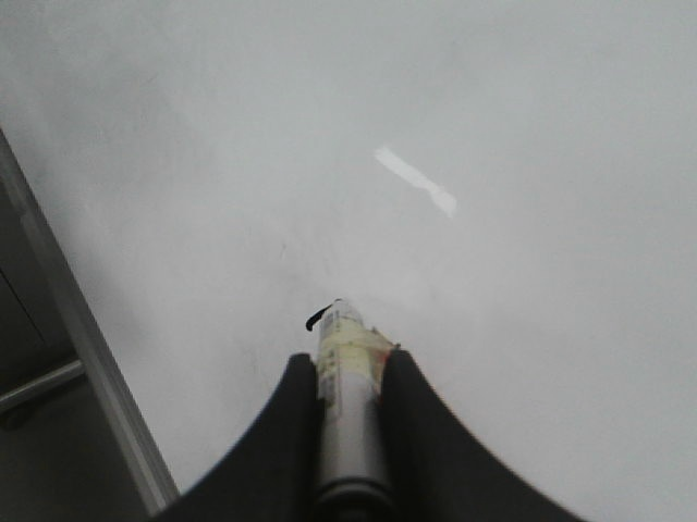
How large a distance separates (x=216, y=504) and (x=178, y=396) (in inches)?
8.30

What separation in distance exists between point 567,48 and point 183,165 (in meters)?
0.193

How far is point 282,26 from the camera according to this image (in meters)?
0.257

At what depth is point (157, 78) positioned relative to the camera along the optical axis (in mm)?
308

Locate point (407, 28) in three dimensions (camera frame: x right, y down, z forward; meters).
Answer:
(0.022, -0.089, 0.216)

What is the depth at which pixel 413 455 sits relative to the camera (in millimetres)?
75

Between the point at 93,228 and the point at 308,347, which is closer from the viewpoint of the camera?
the point at 308,347

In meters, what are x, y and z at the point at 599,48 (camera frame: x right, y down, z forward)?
(0.080, -0.065, 0.174)

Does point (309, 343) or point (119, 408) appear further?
point (119, 408)

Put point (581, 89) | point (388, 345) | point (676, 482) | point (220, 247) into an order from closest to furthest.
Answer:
1. point (676, 482)
2. point (581, 89)
3. point (388, 345)
4. point (220, 247)

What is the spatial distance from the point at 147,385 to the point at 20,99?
27.7 centimetres

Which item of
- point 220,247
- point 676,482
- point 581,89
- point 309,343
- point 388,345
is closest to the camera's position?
point 676,482

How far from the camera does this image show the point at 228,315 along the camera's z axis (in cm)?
24.8

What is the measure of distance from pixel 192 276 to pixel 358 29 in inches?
5.51

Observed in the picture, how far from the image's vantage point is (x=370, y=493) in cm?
7.8

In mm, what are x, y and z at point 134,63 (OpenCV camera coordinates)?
(-132, -113, 325)

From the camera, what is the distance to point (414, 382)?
0.097 metres

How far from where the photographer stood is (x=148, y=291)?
28.2 centimetres

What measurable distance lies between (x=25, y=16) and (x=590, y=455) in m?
0.486

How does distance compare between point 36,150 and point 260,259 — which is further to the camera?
point 36,150

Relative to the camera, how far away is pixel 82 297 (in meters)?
0.319

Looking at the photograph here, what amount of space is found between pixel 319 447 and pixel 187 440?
0.186 metres

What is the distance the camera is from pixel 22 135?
401 mm
